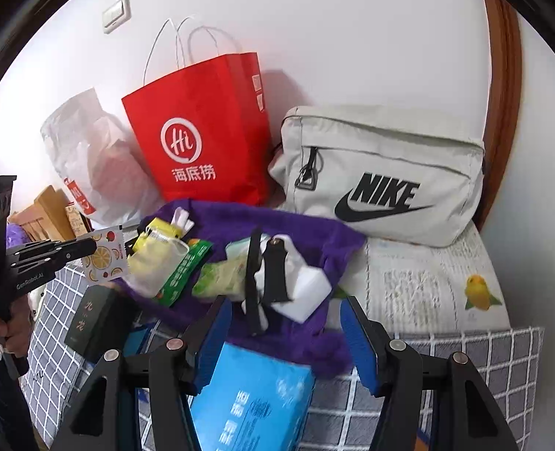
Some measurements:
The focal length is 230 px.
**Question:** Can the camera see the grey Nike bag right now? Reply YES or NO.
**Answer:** YES

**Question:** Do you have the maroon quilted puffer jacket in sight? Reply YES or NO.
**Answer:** NO

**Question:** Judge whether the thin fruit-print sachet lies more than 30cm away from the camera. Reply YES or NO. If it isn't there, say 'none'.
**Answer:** NO

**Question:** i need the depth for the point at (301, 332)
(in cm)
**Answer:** approximately 20.4cm

